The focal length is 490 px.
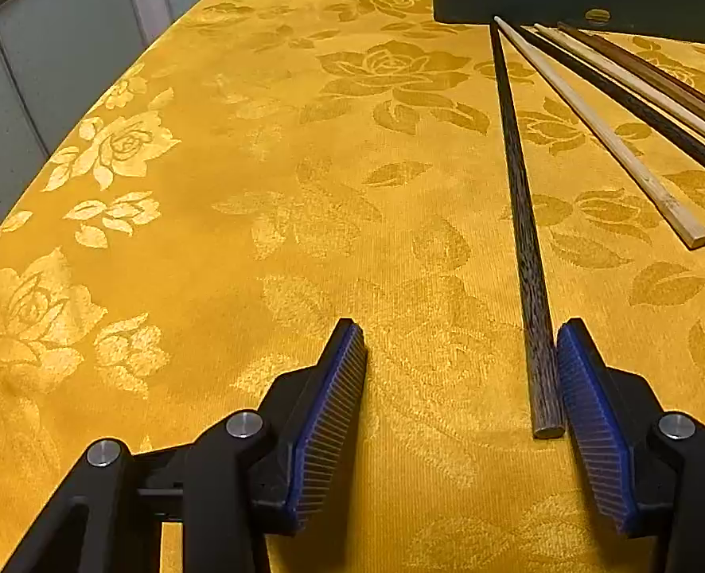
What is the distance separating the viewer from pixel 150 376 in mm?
139

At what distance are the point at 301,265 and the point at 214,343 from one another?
1.49 inches

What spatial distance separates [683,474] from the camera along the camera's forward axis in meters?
0.06

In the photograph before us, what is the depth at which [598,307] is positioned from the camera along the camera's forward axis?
0.13 m

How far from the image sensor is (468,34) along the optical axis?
0.25 metres

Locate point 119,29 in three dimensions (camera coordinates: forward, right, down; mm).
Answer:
(878, -538, -520)

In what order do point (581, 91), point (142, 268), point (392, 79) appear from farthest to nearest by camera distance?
point (392, 79) → point (581, 91) → point (142, 268)

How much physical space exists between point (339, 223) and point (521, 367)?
79mm

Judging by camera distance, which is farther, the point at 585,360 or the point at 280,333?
the point at 280,333

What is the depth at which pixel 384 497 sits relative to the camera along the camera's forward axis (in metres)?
0.11

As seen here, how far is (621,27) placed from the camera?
23.9cm

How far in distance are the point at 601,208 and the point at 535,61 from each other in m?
0.11

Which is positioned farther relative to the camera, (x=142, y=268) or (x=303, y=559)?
(x=142, y=268)

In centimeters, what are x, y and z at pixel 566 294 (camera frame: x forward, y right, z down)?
(13.4, 6.2, 0.4)

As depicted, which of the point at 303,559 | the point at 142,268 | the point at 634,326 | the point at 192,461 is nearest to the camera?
the point at 192,461

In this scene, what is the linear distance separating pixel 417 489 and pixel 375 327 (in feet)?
0.16

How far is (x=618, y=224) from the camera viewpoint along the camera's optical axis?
146mm

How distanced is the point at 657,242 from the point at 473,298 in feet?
0.22

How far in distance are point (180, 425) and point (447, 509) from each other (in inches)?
2.89

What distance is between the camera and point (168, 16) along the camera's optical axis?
943 millimetres

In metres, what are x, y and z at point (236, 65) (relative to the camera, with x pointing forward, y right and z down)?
(0.264, -0.073, -0.126)

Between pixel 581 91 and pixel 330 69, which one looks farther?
pixel 330 69

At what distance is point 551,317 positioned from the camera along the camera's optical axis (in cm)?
13.0
